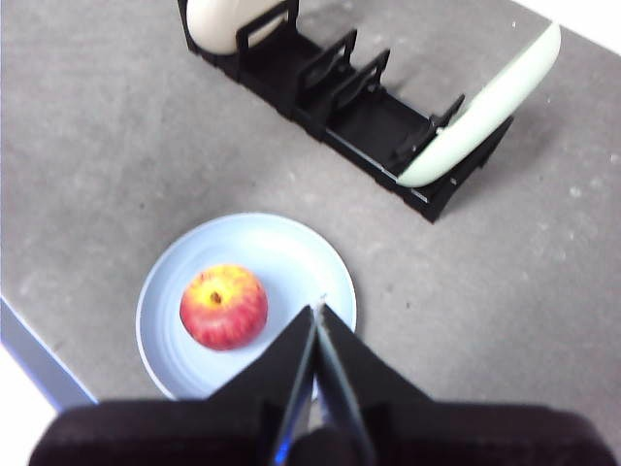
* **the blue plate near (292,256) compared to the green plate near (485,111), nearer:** the green plate
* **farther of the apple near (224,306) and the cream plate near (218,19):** the cream plate
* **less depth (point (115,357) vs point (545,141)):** point (115,357)
